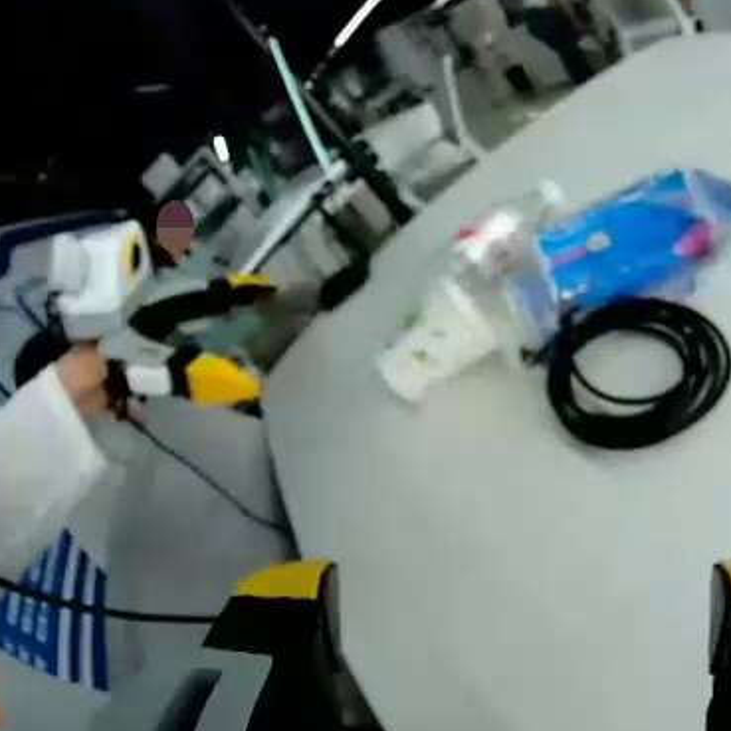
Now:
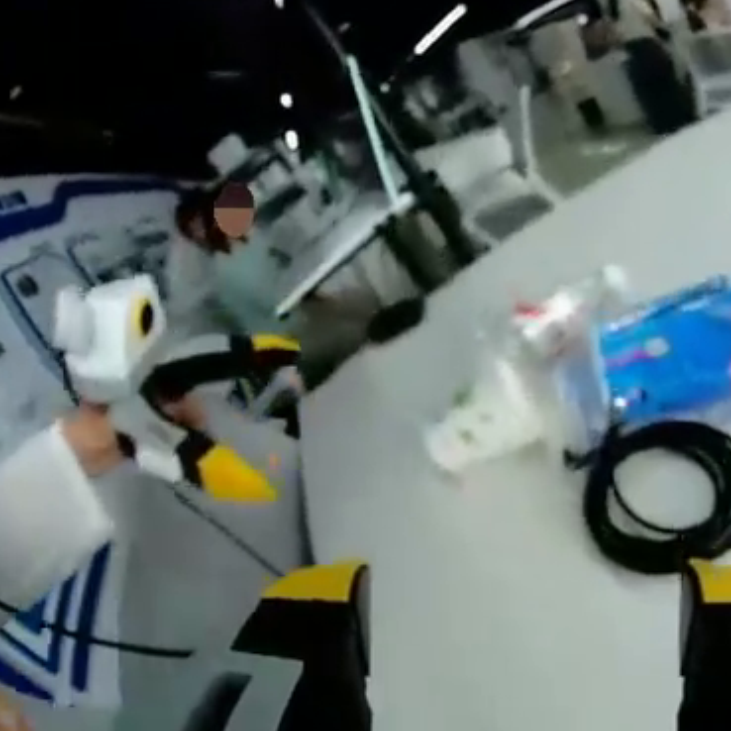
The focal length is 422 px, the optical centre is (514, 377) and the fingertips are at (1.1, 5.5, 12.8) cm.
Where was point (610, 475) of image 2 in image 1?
[570, 363]
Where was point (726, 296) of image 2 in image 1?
[661, 183]
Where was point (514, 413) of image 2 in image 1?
[466, 326]
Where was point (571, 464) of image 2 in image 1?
[529, 360]
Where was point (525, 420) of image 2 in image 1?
[478, 333]
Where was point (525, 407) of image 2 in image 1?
[477, 320]
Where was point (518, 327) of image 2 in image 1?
[461, 251]
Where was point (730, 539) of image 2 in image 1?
[705, 403]
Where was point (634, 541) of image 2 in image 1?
[604, 419]
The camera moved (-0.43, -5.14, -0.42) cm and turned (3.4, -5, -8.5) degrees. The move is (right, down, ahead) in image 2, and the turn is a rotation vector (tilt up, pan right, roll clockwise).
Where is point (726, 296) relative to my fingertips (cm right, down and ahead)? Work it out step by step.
Same point in image 1: (661, 183)
Lens distortion: too large to triangulate
Estimated depth ≈ 28.7 cm
Right of the camera ≈ 16.0 cm
Down from the camera ≈ -6.2 cm
From the fingertips = (right, down, depth) - fingertips = (16.0, -6.2, 28.7) - (1.1, 5.5, 12.8) = (14.9, -11.7, 15.9) cm
Would closing now pinch that exact spot? no
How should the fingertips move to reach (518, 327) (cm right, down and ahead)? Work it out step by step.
Same point in image 1: (461, 251)
Lens distortion: too large to triangulate
Estimated depth ≈ 37.4 cm
Right of the camera = (x - centre x) × depth / focal length = (518 - 514) × 37.4 / 422 = 0.4 cm
Down from the camera = (y - centre y) × depth / focal length = (327 - 377) × 37.4 / 422 = -4.4 cm
From the fingertips = (right, down, depth) - fingertips = (0.4, -4.4, 37.4) - (1.1, 5.5, 12.8) = (-0.7, -9.9, 24.6) cm
Would closing now pinch that exact spot? no
